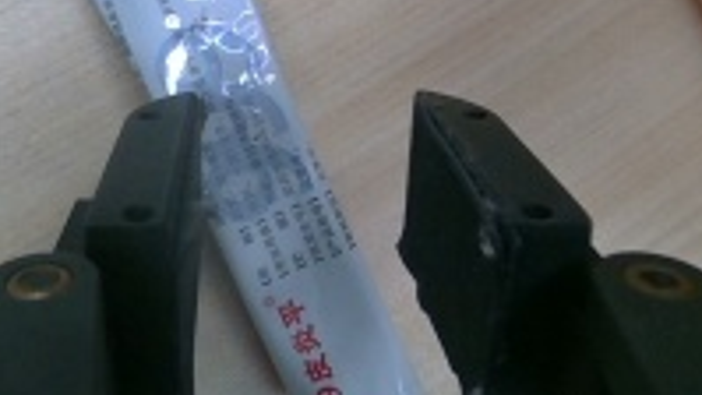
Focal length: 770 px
Check which of the tube at [238, 128] and pixel [559, 12] is farther from the camera.
pixel [559, 12]
For this image, determine the depth of pixel [269, 213]. Use centimeters.
about 11.3 cm
Pick the farther one: pixel [407, 37] or pixel [241, 195].
pixel [407, 37]
Figure out whether pixel [449, 107] or pixel [347, 336] is nearer the camera.
pixel [449, 107]
If I'm looking through this camera, how far away is pixel [425, 51]? Use centimeters.
about 14.4 cm
I want to know how far pixel [425, 51] is from pixel [407, 37]. Use centimeters.
about 0.4 cm
Estimate the distance that separates the tube at [238, 128] and pixel [559, 12]. Use centimeters.
about 7.8 cm
How far would I have to move to get from pixel [269, 213] to pixel [347, 336] in a straight line? Use centimeters.
about 2.6 cm
